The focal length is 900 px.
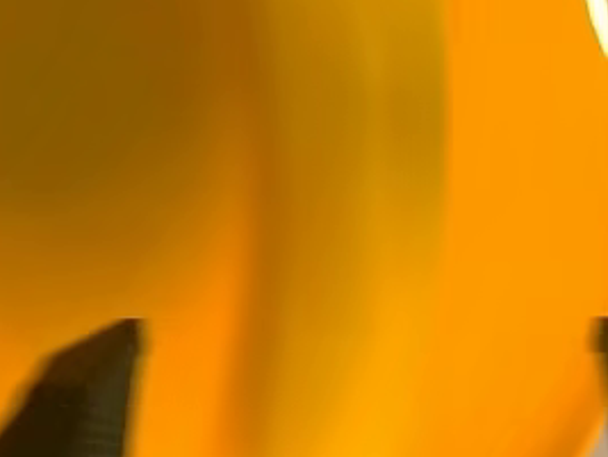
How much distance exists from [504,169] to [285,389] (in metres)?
0.07

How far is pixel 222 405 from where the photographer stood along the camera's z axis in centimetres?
17.0

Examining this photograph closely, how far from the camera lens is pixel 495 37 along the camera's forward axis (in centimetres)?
19.6

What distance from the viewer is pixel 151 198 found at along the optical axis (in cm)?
15.7

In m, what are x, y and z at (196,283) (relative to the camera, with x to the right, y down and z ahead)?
(-0.020, 0.010, 0.164)

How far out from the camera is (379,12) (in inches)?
6.90

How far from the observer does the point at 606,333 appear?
0.12m

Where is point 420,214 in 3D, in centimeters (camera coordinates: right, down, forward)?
(2.4, -0.3, 18.6)

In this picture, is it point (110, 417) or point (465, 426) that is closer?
point (110, 417)

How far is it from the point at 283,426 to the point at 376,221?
0.147 feet

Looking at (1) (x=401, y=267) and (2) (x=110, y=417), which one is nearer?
(2) (x=110, y=417)

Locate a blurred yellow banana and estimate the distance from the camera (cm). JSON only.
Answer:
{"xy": [294, 208], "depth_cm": 17.2}

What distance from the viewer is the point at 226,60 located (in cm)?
16.2

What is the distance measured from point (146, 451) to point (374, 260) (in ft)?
0.19

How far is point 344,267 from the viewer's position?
0.18m

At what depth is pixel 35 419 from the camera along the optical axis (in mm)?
96

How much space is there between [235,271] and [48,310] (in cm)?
3.6
